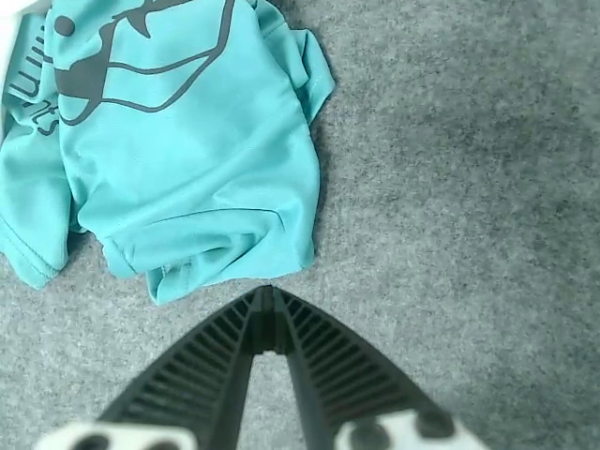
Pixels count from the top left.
Is pixel (417, 186) more than 100 mm from where the picture was taken? Reply YES or NO.

YES

Depth comparison between pixel (142, 211) and pixel (85, 386): which is farther? Tell me briefly.

Pixel (85, 386).

From where this photo was taken, how far away is pixel (442, 228), in millimeters? Tell me briefly.

It's 244 mm away.

